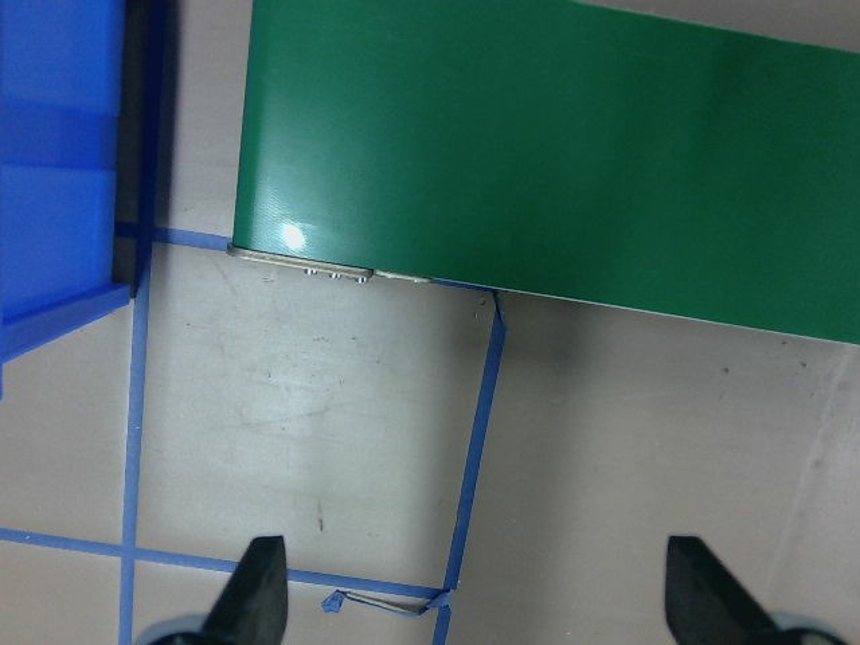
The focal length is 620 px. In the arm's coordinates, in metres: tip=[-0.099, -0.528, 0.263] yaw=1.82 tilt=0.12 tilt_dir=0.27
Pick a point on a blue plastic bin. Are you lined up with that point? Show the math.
Blue plastic bin: at (61, 46)
Going straight down, the gripper lands at: (451, 321)
Offset right in the image ≈ -0.200 m
Offset up in the image ≈ 0.160 m
Image right, in the arm's axes = (cos(yaw), sin(yaw)) = (cos(1.82), sin(1.82)) = (-0.247, 0.969)
Image up, in the arm's axes = (-sin(yaw), cos(yaw)) = (-0.969, -0.247)
Move = offset right × image right + offset up × image up = -0.200 × (-0.247, 0.969) + 0.160 × (-0.969, -0.247) = (-0.106, -0.233) m
Goal = tip + move = (-0.099, -0.528) + (-0.106, -0.233) = (-0.205, -0.761) m
Distance to move = √((-0.106)² + (-0.233)²) = 0.256 m
Lined up (within 0.02 m)? 0.256 ≥ 0.02, so no
